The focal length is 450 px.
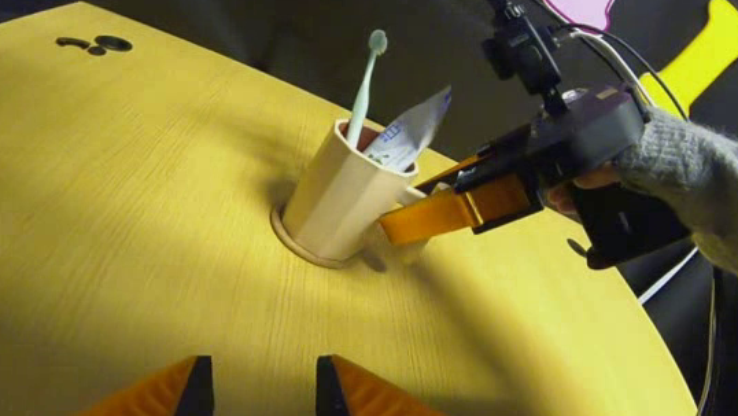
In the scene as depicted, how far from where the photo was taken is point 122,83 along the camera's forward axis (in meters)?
0.404

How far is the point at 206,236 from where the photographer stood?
30.4 centimetres

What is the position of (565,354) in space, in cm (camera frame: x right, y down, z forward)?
(23.2, 19.0, 44.4)

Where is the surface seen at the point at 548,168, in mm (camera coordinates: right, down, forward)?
(106, -24, 242)

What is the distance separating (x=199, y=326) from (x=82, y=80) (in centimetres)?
32.5

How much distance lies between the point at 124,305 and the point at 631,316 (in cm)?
78.3

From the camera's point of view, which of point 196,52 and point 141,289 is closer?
point 141,289

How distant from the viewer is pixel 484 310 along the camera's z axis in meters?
0.432

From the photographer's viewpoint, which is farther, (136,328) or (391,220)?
(391,220)

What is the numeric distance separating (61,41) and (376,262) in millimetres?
465

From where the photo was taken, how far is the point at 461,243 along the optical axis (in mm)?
527

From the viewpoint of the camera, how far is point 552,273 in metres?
0.613

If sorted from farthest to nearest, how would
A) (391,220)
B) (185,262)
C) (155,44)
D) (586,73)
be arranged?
(586,73), (155,44), (391,220), (185,262)

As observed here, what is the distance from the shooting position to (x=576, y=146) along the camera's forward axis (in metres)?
0.223

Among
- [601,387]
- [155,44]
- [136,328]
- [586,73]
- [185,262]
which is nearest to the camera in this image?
[136,328]

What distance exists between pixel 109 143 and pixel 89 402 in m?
0.251

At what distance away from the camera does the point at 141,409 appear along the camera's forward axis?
0.336 feet

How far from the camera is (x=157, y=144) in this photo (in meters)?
0.356

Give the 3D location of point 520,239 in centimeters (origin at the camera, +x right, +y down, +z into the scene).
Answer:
(23.6, 5.8, 65.2)

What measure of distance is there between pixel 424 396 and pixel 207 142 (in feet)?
1.070

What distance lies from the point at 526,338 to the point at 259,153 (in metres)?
0.360

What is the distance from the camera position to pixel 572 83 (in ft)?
2.142

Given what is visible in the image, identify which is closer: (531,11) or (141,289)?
(141,289)
